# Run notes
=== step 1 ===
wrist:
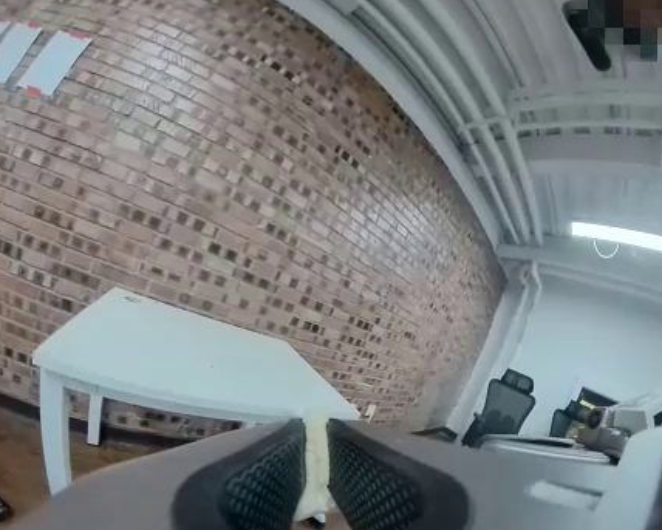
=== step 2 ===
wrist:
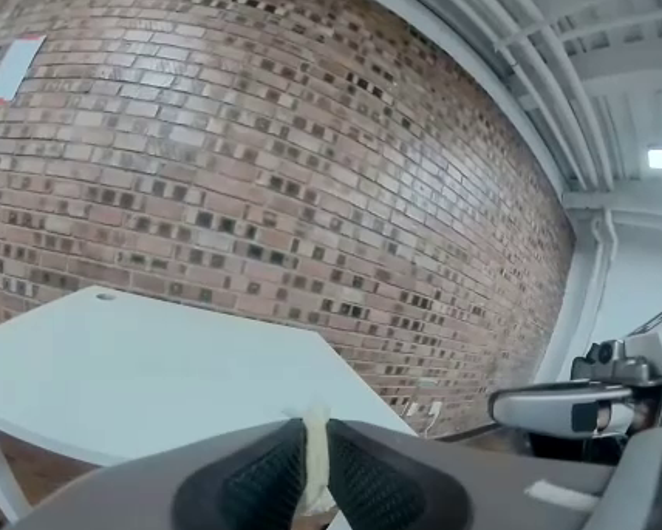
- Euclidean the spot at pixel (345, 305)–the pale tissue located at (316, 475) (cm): 83.2
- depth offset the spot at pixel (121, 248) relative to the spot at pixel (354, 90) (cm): -27.6
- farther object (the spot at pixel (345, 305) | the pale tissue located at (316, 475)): spot at pixel (345, 305)
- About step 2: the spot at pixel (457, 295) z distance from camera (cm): 119.6
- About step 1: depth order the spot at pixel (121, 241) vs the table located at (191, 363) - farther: spot at pixel (121, 241)
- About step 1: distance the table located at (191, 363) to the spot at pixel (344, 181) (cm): 109.9
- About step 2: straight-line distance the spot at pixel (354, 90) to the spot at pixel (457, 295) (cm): 109.2
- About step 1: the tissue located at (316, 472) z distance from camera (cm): 8.2
